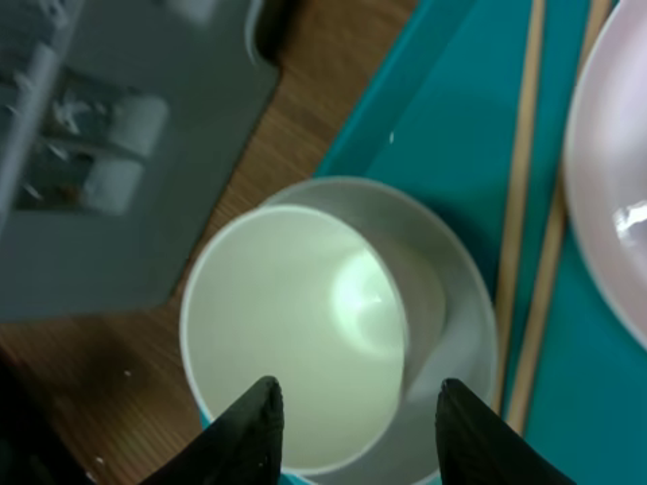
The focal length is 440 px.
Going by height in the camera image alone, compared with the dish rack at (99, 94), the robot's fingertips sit lower.
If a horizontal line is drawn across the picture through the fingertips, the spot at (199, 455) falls below it.
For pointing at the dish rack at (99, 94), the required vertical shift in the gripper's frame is up.
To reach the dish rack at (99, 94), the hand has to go left.
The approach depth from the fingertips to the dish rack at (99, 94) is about 11 cm.
